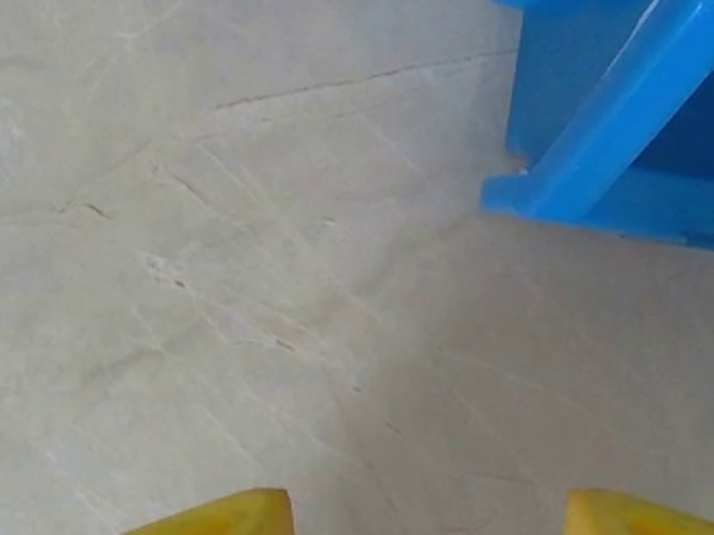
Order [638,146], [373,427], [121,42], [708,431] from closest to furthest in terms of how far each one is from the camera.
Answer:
[638,146] → [121,42] → [373,427] → [708,431]

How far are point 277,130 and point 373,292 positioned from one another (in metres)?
0.051

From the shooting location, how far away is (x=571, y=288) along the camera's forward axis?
0.783ft

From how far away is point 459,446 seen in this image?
0.776ft

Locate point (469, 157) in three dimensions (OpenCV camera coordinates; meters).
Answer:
(0.032, -0.031, 0.229)

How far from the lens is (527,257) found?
0.772 feet

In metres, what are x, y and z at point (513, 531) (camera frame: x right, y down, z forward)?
(0.046, 0.078, 0.242)

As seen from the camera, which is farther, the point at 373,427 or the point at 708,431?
the point at 708,431

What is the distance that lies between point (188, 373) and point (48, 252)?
0.153 ft

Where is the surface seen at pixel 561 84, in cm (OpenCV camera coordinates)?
(4.8, -4.3, 18.6)

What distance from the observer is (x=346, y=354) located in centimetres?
22.8

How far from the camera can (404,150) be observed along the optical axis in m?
0.226

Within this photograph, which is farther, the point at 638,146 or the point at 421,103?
the point at 421,103

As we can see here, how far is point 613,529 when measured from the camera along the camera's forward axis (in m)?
0.077

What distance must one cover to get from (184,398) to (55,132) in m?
0.075

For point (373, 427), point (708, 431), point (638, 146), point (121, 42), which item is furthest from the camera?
point (708, 431)

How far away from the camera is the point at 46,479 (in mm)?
216

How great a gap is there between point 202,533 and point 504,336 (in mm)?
165

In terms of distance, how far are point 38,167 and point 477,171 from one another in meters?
0.116

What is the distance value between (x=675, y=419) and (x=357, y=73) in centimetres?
14.4

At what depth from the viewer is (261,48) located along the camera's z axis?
21.6 cm

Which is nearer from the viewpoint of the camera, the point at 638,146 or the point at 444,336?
the point at 638,146

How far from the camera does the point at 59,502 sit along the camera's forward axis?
8.55 inches
